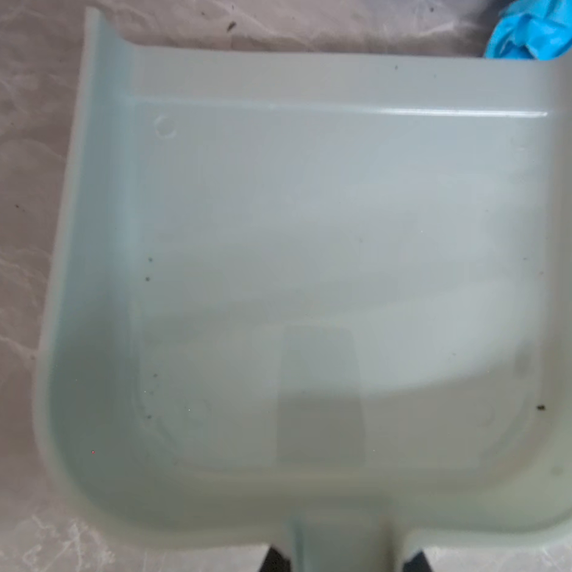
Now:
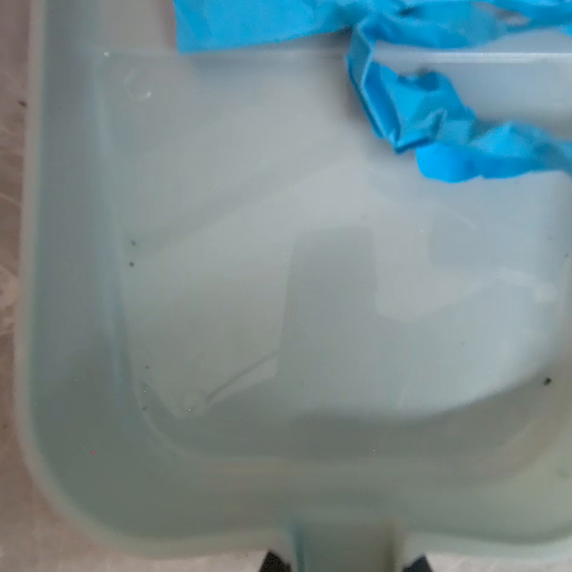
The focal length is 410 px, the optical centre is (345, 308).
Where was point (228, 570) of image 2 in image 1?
out of view
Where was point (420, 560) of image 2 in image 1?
on the gripper
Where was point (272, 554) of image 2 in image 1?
on the gripper
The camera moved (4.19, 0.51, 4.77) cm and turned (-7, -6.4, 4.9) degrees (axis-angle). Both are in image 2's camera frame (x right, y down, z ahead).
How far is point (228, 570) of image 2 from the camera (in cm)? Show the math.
Match in image 1: out of view, so can't triangulate
Depth ≈ 12.3 cm
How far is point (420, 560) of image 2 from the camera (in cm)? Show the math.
Match in image 1: it moves with the camera, so can't triangulate
Depth ≈ 7.6 cm
